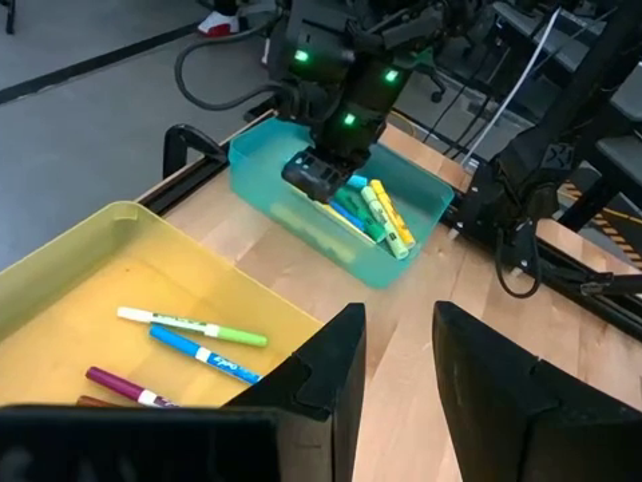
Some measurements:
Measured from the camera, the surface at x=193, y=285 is 17 in away.
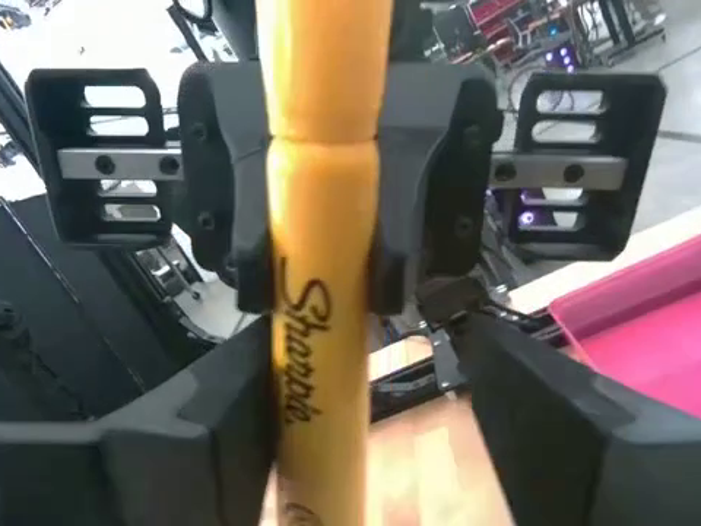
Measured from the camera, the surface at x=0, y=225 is 95 in away.
